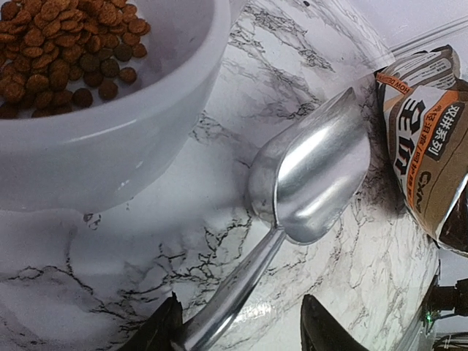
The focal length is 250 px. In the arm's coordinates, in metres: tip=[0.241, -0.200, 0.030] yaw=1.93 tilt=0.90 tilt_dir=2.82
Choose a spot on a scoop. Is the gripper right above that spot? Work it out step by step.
Scoop: pixel (308, 172)
Where the gripper would land: (209, 297)
Gap right in the picture ≈ 0.046 m
Gap up in the picture ≈ 0.064 m
Picture right, in the arm's axes = (cos(yaw), sin(yaw)) = (cos(1.93), sin(1.93)) = (-0.352, 0.936)
Picture up, in the arm's axes = (-sin(yaw), cos(yaw)) = (-0.936, -0.352)
Move = gap right × picture right + gap up × picture up = 0.046 × (-0.352, 0.936) + 0.064 × (-0.936, -0.352) = (-0.076, 0.021) m
Goal = tip + move = (0.241, -0.200) + (-0.076, 0.021) = (0.165, -0.179) m
Distance to move = √((-0.076)² + 0.021²) = 0.079 m
Lined up (within 0.02 m)? 0.079 ≥ 0.02, so no
